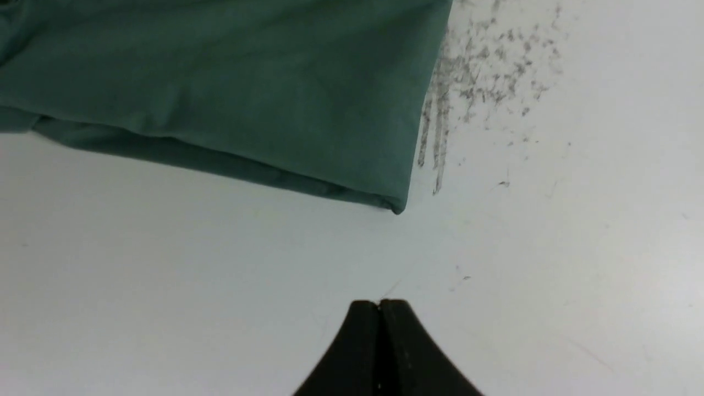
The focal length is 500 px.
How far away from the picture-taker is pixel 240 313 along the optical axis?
355mm

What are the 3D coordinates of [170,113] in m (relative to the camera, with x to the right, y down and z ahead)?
(-0.122, -0.060, 0.319)

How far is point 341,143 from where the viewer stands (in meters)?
0.324

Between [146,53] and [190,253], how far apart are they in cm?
13.9

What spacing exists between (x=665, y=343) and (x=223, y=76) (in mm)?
346

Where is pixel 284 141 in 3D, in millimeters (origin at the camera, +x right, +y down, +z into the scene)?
(-50, -42, 323)

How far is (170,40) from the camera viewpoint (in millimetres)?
335

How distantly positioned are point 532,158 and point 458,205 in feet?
0.203

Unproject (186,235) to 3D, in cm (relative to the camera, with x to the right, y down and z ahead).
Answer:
(-12.7, 2.0, 36.0)

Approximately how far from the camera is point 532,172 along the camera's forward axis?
354 millimetres

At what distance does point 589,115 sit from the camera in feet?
1.167

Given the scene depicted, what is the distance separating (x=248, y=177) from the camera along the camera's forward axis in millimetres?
356

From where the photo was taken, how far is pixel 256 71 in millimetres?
329

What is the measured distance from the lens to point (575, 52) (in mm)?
360

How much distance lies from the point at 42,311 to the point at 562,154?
0.388 m

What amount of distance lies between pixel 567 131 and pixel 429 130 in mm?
97

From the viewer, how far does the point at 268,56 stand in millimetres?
334

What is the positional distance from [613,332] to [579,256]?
2.19 inches
